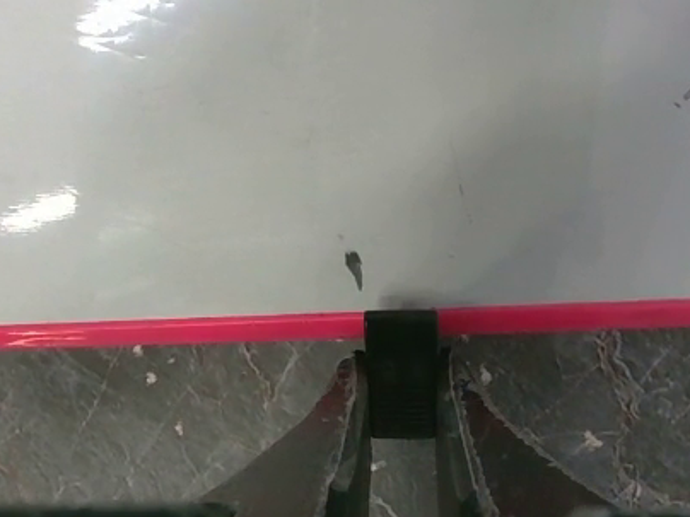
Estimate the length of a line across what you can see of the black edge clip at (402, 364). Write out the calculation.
True size ≈ 2.5 cm
Edge pixels: (402, 311), (402, 439)
Size in the image = 439 - 311 = 128 px
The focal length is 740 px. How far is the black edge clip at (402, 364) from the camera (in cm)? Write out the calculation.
Distance from the camera = focal length · true size / size in the image = 740 · 2.5 / 128 = 14.5 cm
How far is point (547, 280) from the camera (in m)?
0.150
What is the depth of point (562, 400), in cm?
16.0
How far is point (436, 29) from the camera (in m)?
0.132
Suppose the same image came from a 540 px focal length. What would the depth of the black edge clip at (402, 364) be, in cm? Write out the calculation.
Distance from the camera = focal length · true size / size in the image = 540 · 2.5 / 128 = 10.5 cm
